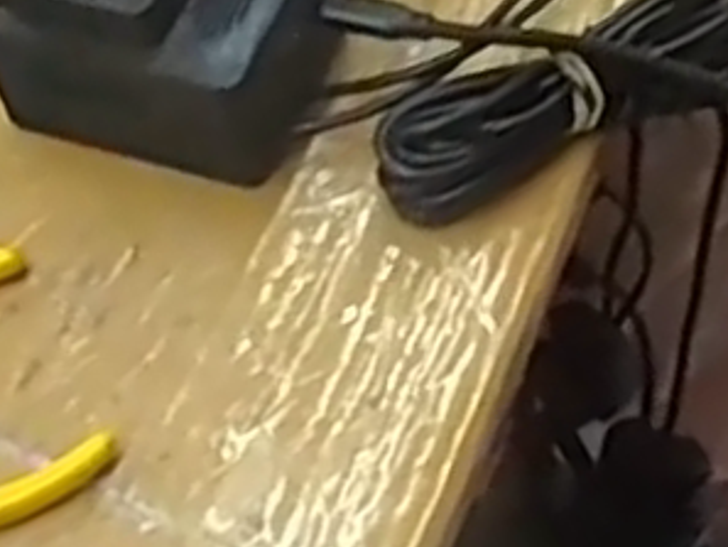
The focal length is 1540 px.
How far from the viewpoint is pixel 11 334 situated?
1.264 ft

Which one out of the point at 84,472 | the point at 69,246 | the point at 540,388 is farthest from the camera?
the point at 540,388

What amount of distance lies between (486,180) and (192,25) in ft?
0.281

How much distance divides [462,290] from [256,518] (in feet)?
0.255

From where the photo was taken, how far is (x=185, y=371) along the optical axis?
377 millimetres

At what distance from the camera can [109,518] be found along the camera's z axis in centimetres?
35.7

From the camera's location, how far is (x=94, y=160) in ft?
1.343

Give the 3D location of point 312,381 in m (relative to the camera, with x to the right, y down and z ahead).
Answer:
(-0.012, 0.026, 0.373)

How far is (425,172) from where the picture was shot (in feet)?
1.271

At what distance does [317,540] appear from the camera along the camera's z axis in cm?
35.2

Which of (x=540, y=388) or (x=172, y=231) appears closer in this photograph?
(x=172, y=231)

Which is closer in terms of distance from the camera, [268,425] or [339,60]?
[268,425]

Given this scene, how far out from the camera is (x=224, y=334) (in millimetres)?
382

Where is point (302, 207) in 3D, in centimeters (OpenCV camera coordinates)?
(-1.6, -1.7, 39.9)

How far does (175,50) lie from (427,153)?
6.9cm

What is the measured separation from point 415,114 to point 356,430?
0.082 meters

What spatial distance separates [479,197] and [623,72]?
49 millimetres

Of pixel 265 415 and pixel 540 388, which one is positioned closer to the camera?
pixel 265 415

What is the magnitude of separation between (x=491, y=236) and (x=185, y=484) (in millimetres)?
100

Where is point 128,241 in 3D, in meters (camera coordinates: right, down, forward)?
(-0.061, -0.008, 0.398)

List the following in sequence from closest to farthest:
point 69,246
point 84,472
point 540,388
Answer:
1. point 84,472
2. point 69,246
3. point 540,388

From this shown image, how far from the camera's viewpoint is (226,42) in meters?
0.371

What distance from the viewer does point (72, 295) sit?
391mm
